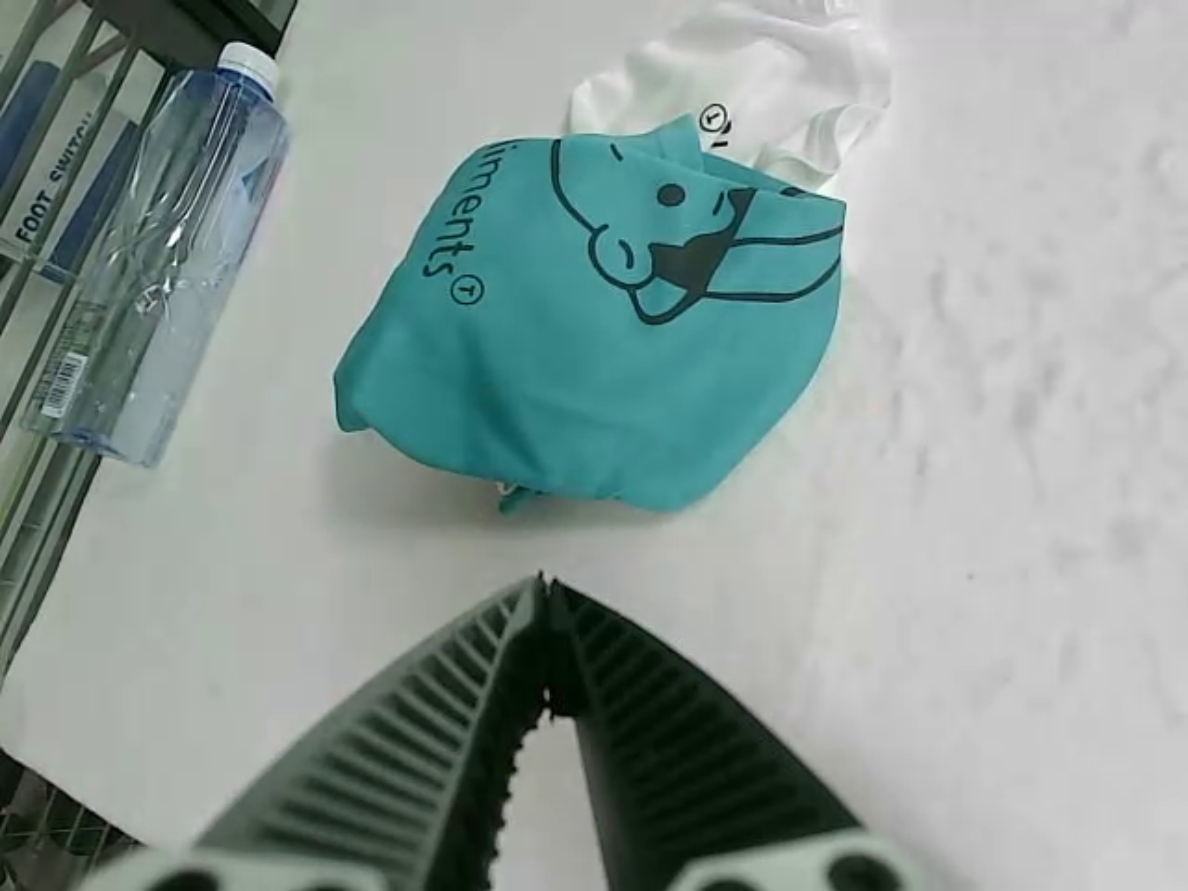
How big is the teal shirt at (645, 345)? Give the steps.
Physical span: about 15.6 cm
Edge pixels: (424, 223), (778, 419)
Span in the image = sqrt((778 - 424)^2 + (419 - 223)^2) = 405 px
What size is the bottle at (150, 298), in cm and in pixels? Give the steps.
Physical span: about 23.5 cm
Edge pixels: (87, 448), (257, 50)
Span in the image = sqrt((257 - 87)^2 + (448 - 50)^2) = 433 px
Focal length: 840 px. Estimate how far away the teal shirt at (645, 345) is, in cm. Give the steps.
Depth = focal length * physical span / span in the image = 840 * 15.6 / 405 = 32.4 cm
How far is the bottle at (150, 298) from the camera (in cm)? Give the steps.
Depth = focal length * physical span / span in the image = 840 * 23.5 / 433 = 45.6 cm
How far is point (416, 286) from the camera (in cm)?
30.2
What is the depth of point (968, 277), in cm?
29.0
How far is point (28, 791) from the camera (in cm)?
85.3
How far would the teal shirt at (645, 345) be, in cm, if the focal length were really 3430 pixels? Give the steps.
Depth = focal length * physical span / span in the image = 3430 * 15.6 / 405 = 132.1 cm
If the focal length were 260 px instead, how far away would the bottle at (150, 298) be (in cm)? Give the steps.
Depth = focal length * physical span / span in the image = 260 * 23.5 / 433 = 14.1 cm
